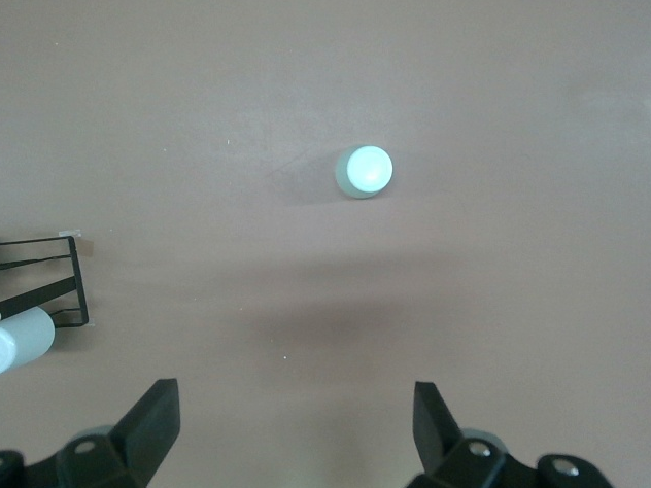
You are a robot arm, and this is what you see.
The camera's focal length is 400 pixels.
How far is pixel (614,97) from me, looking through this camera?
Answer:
approximately 0.565 m
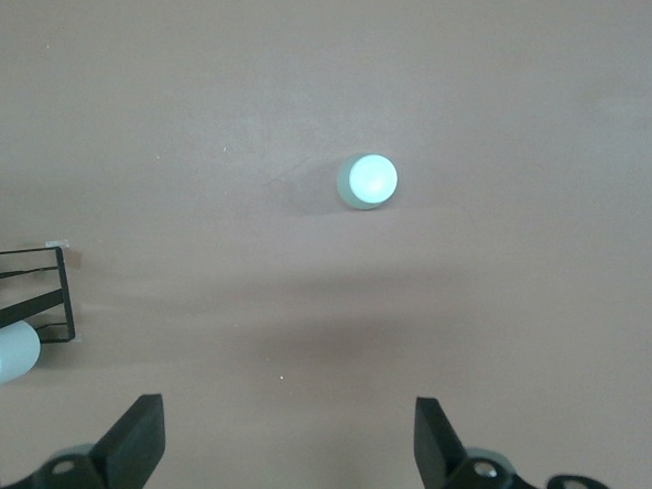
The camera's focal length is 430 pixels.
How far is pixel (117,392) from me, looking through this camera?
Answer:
approximately 0.589 m
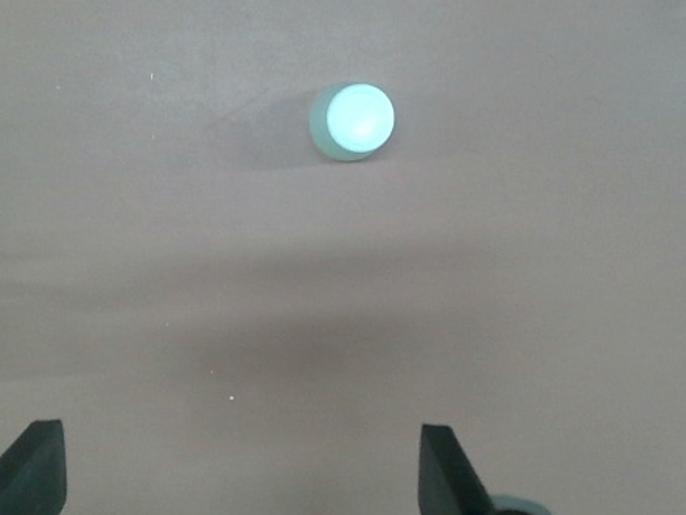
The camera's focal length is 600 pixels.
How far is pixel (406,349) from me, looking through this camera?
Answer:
approximately 0.618 m
